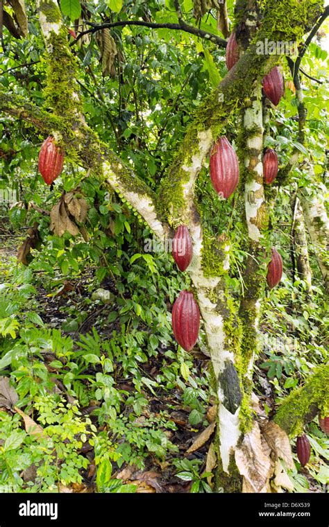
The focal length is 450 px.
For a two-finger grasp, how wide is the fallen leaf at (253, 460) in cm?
11

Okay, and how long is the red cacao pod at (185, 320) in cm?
19

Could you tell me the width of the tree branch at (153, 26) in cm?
2

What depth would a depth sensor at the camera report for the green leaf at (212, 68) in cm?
181

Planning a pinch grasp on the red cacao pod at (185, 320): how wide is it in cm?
9

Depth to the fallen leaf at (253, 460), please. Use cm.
146

